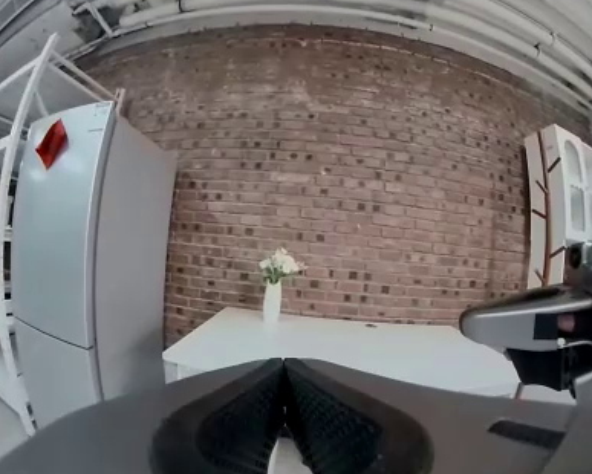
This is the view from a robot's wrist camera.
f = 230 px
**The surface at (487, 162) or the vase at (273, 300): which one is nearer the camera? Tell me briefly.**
Going with the vase at (273, 300).

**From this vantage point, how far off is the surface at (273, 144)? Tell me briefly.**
Depth: 46.9 inches.

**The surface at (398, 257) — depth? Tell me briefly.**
45.4 inches from the camera.

